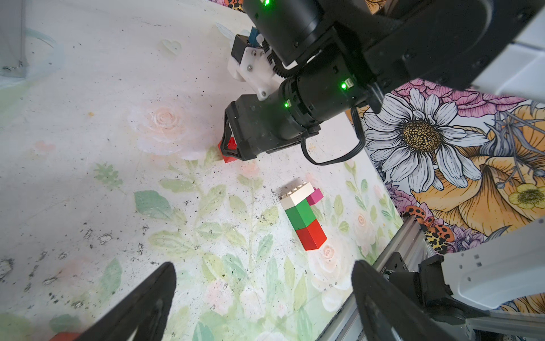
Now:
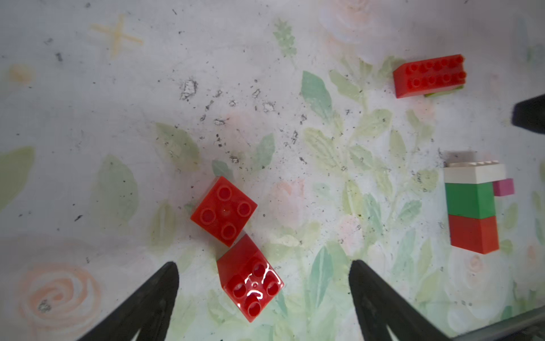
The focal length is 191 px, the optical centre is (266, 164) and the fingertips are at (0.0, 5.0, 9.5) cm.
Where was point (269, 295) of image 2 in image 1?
out of view
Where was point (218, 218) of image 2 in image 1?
out of view
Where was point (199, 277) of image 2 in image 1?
out of view
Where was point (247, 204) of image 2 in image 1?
out of view
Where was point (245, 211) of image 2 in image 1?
out of view
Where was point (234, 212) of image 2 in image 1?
out of view
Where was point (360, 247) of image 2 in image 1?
[232, 300]
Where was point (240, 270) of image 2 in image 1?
out of view
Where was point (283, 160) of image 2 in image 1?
[134, 274]
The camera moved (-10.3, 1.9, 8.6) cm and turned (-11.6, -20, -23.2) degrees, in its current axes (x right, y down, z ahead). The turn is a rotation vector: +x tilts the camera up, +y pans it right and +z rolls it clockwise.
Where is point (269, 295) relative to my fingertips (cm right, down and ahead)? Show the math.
In image 1: out of view, so can't triangulate
Depth by eye ≈ 12.7 cm
Right of the camera ≈ 0.2 cm
Down from the camera ≈ 8.1 cm
Offset = (right, down, depth) - fingertips = (0.2, 8.1, 12.7) - (0.0, 5.0, 9.5) = (0.2, 3.1, 3.2) cm
Would closing now pinch that exact spot? no
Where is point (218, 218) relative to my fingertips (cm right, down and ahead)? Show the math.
In image 1: out of view, so can't triangulate
Depth by eye ≈ 12.5 cm
Right of the camera ≈ -3.1 cm
Down from the camera ≈ 3.3 cm
Offset = (right, down, depth) - fingertips = (-3.1, 3.3, 12.5) - (0.0, 5.0, 9.5) = (-3.1, -1.7, 3.0) cm
Would closing now pinch that exact spot? no
